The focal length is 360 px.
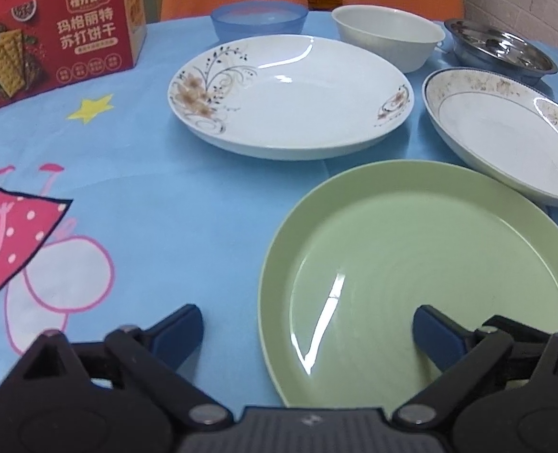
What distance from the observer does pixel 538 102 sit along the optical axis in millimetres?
260

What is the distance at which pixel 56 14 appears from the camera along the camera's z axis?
255 mm

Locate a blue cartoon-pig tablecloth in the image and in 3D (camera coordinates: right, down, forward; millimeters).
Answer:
(188, 202), at (-53, -14, 203)

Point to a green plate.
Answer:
[427,273]

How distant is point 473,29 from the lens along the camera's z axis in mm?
338

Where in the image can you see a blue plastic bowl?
(259, 20)

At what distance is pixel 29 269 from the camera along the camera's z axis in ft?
0.560

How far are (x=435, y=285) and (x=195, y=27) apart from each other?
41.9 centimetres

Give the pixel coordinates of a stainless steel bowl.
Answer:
(501,49)

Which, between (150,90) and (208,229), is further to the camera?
(150,90)

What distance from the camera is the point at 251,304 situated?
16.1 cm

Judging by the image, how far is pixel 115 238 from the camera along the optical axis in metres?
0.186

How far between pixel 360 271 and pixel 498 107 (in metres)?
0.232

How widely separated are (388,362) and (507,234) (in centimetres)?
11.0

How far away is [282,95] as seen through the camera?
0.910 feet

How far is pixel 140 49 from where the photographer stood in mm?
357

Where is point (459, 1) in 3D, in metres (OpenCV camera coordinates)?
(0.500, -0.655, 0.779)

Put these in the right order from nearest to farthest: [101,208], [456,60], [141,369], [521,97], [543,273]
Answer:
[141,369] → [543,273] → [101,208] → [521,97] → [456,60]

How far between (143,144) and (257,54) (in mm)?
135

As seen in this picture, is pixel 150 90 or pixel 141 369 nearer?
pixel 141 369

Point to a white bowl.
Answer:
(386, 34)

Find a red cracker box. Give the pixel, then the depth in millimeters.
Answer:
[40,45], 272 millimeters

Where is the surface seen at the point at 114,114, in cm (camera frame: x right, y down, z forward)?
(-14.1, -9.3, 27.0)
